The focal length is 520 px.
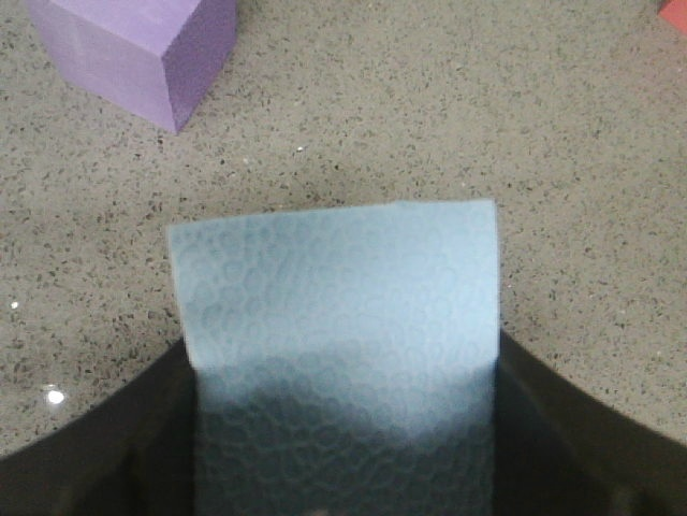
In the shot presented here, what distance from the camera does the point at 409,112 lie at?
0.28 m

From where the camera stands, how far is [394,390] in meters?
0.09

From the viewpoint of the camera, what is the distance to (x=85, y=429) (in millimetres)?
74

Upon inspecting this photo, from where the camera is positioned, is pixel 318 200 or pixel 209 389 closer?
pixel 209 389

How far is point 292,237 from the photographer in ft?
0.30

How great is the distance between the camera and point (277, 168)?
9.98 inches

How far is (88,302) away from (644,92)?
0.32m

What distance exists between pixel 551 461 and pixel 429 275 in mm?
34

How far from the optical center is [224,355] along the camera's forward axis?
3.58 inches

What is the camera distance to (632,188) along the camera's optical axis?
29.4cm

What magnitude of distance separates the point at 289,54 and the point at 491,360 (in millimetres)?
221

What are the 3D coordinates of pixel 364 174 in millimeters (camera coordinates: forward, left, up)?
(262, -10, 30)

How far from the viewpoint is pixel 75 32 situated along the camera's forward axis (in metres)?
0.20

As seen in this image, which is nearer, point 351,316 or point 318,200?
point 351,316

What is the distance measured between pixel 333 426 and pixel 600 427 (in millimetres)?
42

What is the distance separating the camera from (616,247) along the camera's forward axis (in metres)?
0.28

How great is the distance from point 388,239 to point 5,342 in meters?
0.18

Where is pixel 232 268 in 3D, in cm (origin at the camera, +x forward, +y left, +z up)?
(9.0, 1.9, -0.6)

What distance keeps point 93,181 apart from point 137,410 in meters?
0.18

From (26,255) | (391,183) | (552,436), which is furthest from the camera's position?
(391,183)

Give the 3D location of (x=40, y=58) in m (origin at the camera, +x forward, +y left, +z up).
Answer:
(0.245, 0.141, 0.081)

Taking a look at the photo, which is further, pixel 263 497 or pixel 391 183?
pixel 391 183

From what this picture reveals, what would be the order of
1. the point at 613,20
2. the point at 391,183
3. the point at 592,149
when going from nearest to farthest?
the point at 391,183
the point at 592,149
the point at 613,20
